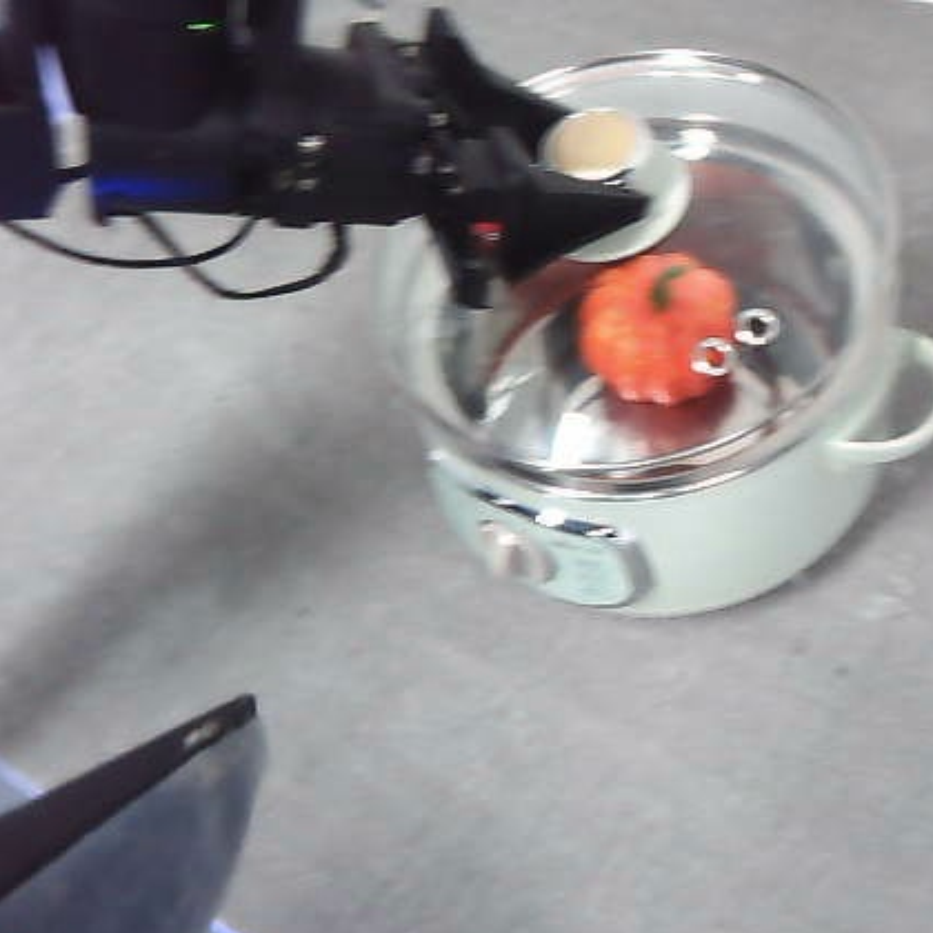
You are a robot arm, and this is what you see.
Self-check: in my camera frame, up or down to aim at the lid?
A: down
B: up
B: up
how much left or right till im lined up with the lid
A: 8.4 cm to the left
B: 8.4 cm to the right
B: 8.4 cm to the right
does the orange pumpkin fall within 20 cm of gripper tips
A: No
B: Yes
A: No
What's the depth of the pot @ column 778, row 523 in this frame?
A: 21.7 cm
B: 46.0 cm
B: 46.0 cm
